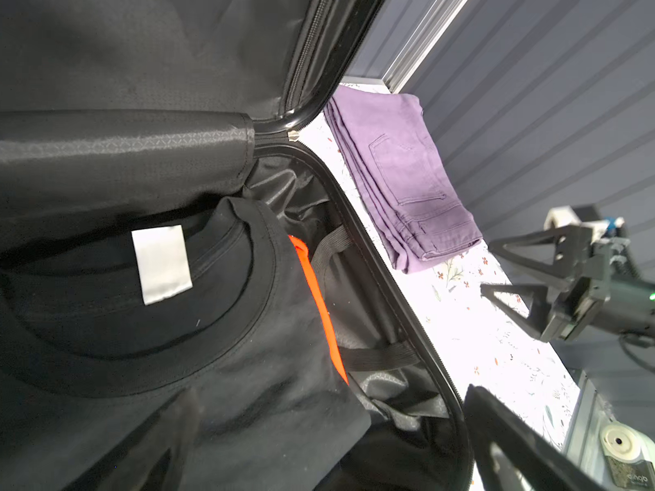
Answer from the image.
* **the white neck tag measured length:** 1.8 inches.
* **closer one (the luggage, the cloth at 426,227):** The luggage.
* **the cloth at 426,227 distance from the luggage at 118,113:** 16.0 inches.
